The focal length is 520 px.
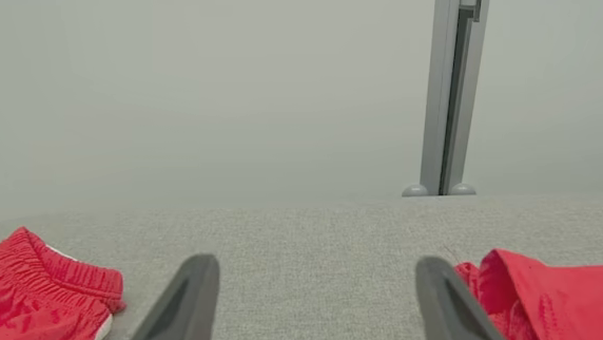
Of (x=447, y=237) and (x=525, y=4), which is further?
(x=525, y=4)

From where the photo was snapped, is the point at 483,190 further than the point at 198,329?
Yes

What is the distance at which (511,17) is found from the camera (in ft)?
2.163

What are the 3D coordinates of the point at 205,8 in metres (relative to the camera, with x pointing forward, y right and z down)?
(0.670, -0.117, -0.195)

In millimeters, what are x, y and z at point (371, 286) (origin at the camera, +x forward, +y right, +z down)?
(327, 46, 76)

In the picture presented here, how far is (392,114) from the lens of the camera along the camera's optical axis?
0.715 metres

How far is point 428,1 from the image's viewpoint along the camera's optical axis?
655 millimetres

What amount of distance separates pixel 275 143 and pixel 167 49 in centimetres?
18.3

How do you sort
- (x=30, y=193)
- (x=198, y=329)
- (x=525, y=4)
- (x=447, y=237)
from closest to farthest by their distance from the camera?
(x=198, y=329) → (x=447, y=237) → (x=525, y=4) → (x=30, y=193)

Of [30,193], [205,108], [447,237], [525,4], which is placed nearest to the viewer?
[447,237]

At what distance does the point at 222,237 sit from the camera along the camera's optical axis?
1.351 feet

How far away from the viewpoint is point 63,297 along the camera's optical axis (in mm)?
289

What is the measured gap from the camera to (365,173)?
75.3 cm

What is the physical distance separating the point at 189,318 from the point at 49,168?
0.769 m

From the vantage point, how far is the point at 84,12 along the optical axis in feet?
2.226

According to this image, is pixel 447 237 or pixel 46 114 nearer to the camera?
pixel 447 237

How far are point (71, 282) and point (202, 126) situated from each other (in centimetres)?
44.1

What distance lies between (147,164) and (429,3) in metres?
0.439

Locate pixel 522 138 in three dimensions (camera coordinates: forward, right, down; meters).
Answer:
(0.724, 0.313, -0.044)

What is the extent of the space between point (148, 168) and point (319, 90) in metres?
0.272

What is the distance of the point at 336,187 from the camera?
76.3 centimetres

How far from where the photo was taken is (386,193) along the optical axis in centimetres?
76.5

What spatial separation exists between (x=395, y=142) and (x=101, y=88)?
1.319 feet
